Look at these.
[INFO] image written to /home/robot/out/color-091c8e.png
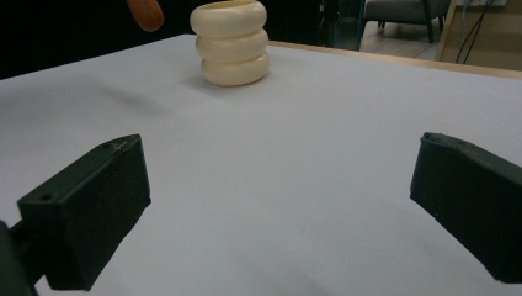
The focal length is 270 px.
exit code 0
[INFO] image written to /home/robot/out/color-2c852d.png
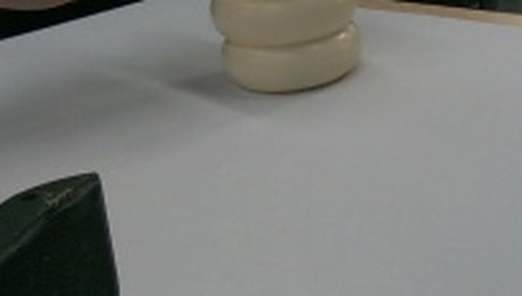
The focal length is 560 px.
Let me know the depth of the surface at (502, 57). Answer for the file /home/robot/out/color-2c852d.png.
38.4 centimeters.
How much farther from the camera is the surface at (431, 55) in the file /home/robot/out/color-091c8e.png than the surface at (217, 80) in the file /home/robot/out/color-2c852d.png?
204.2 centimeters.
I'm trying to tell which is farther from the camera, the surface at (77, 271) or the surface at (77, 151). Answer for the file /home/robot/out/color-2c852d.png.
The surface at (77, 151).
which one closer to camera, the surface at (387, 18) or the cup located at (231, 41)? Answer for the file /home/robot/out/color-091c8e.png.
The cup located at (231, 41).
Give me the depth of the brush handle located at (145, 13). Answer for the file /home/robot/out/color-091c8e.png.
28.2 centimeters.
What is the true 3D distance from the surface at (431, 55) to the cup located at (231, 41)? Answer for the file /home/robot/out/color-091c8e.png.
278.6 centimeters.
